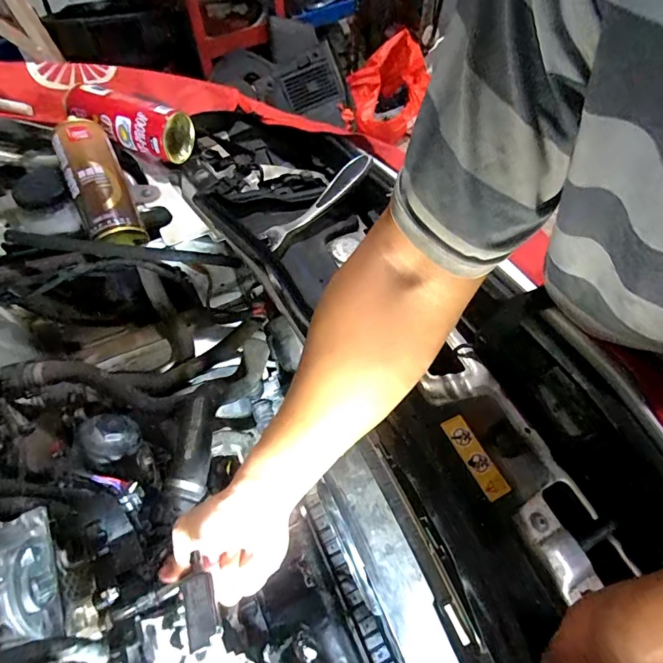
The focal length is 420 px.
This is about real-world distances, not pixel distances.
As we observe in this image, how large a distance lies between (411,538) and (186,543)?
190mm

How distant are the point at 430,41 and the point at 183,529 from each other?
2.449 m

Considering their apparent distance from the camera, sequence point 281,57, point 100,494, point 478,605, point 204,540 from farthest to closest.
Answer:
1. point 281,57
2. point 100,494
3. point 204,540
4. point 478,605

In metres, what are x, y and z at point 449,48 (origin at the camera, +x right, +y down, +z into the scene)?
(0.063, -0.152, 0.227)

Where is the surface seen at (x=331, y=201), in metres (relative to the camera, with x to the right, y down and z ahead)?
(0.000, -0.165, 0.535)

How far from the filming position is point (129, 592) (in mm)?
378

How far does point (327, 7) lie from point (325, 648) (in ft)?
7.870

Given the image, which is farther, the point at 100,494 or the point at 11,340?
the point at 11,340

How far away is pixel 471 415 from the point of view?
43.1 centimetres

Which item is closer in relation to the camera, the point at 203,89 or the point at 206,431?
the point at 206,431

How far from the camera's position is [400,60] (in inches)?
79.32

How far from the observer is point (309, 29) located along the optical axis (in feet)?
6.415

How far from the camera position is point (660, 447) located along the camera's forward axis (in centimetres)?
37.5

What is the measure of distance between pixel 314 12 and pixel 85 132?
1.879m

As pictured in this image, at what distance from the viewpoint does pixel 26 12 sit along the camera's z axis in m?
1.458

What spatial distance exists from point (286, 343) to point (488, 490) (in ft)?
0.943

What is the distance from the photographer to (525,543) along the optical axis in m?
0.364

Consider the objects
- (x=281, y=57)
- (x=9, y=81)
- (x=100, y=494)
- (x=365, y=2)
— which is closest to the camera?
(x=100, y=494)

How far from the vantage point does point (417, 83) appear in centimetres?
202.0

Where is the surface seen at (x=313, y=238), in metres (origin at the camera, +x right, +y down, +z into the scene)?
(-0.023, -0.119, 0.545)

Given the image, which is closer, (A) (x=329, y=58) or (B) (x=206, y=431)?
(B) (x=206, y=431)

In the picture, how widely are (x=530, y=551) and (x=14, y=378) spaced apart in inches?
23.10

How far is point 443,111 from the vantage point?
22.8cm
